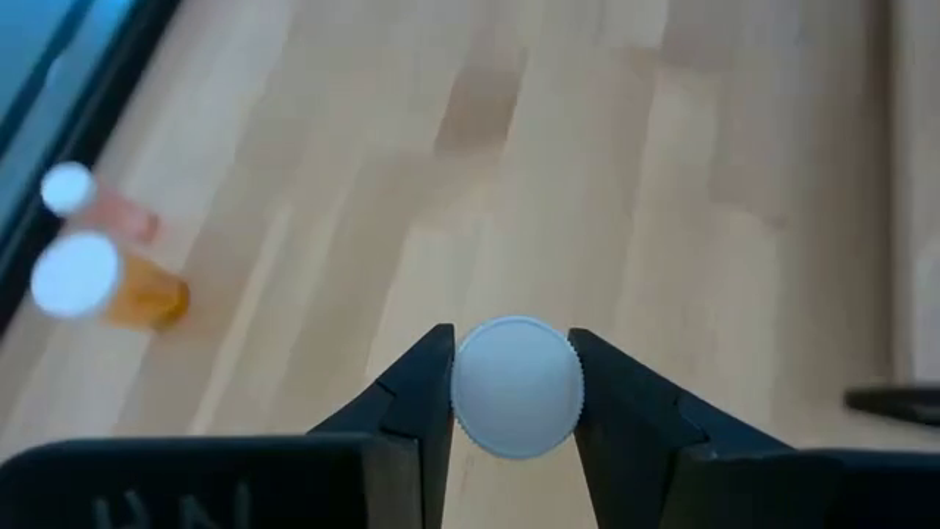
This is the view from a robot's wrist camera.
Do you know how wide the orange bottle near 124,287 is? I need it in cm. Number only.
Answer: 4.0
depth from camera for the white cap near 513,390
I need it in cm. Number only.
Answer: 8.9
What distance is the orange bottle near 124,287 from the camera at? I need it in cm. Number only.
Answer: 25.4
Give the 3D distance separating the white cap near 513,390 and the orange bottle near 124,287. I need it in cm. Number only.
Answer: 25.7
